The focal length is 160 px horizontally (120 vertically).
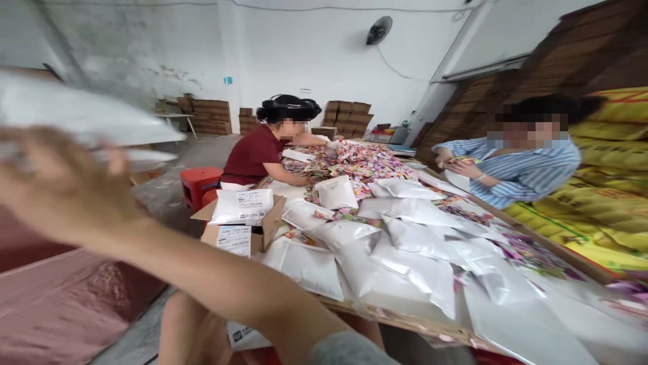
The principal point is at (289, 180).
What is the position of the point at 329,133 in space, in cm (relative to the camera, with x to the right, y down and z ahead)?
(52.1, -81.1, 206.6)

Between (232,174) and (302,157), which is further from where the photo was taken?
(302,157)

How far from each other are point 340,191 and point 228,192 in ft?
1.506

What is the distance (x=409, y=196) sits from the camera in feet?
1.822

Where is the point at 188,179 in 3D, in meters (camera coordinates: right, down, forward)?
(-0.809, -0.010, 1.267)

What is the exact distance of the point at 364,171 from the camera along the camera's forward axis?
916 millimetres

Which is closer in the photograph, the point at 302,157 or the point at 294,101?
the point at 294,101

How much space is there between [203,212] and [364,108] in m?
4.940

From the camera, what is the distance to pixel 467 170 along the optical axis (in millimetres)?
832

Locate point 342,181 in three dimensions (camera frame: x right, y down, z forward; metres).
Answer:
(0.239, 0.007, 0.709)

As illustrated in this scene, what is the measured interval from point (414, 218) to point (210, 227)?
2.058 feet

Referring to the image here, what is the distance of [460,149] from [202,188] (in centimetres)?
187.6

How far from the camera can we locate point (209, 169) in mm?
1299

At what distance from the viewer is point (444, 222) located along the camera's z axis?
0.543 m

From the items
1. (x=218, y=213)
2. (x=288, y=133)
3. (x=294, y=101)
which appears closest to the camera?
(x=218, y=213)

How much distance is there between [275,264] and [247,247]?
144 millimetres

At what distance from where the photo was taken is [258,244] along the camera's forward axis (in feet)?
1.359

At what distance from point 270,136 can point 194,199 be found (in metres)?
0.991

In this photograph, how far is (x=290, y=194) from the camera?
0.803 m

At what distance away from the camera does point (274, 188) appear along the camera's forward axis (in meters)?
0.867

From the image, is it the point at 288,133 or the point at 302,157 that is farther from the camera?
the point at 302,157

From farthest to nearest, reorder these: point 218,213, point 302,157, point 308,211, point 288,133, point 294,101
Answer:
point 302,157 → point 288,133 → point 294,101 → point 308,211 → point 218,213

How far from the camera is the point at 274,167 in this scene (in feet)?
2.582
